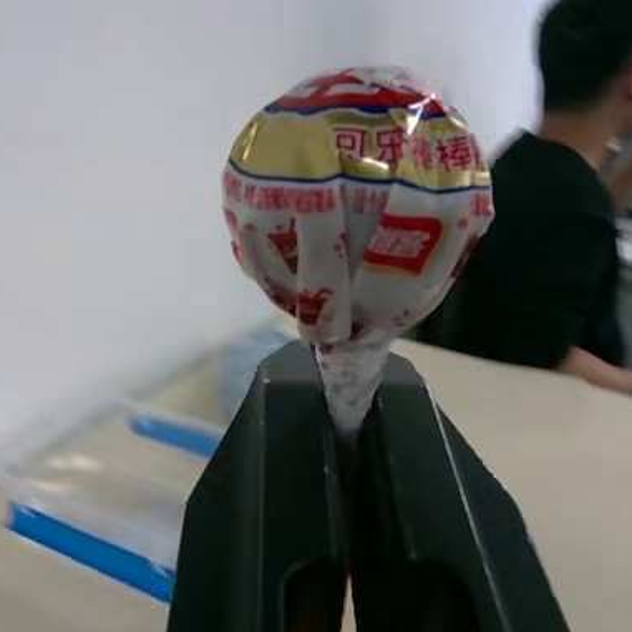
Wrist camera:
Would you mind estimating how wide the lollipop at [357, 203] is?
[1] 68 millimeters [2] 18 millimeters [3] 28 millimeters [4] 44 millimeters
3

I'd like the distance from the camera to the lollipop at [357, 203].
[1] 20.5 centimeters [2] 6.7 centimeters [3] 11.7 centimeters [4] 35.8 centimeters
2

